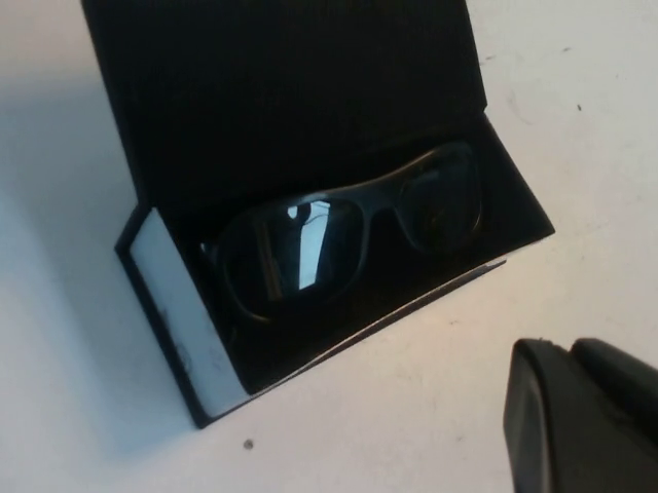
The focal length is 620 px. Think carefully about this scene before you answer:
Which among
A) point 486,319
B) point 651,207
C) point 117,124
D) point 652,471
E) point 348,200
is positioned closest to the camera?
point 652,471

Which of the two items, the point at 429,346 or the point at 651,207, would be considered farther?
the point at 651,207

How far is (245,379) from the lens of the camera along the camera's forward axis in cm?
17.0

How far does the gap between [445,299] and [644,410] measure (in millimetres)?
182

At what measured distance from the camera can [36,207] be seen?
7.79 inches

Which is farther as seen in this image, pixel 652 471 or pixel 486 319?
pixel 486 319

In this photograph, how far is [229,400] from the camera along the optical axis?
0.178 m

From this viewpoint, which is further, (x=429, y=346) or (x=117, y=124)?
(x=429, y=346)

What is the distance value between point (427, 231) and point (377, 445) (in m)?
0.080

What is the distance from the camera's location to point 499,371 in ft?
0.870

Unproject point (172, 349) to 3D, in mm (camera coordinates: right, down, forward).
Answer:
(-48, 28, 197)

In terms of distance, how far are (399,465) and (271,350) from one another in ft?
0.253

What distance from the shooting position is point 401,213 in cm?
23.0

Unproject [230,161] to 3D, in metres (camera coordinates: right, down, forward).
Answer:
(-0.029, -0.030, 0.191)

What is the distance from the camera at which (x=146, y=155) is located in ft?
0.576

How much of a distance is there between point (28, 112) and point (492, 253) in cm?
17.4

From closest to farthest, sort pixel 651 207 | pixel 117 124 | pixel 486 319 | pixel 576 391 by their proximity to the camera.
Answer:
pixel 576 391
pixel 117 124
pixel 486 319
pixel 651 207

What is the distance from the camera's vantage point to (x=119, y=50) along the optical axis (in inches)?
6.74

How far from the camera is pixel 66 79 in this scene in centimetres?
22.0

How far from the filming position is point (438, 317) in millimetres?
260

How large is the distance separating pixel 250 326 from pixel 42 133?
9.8 centimetres

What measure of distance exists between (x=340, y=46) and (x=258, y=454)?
14.3 cm

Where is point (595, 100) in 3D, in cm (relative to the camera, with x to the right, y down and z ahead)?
(16.7, -9.9, 38.8)
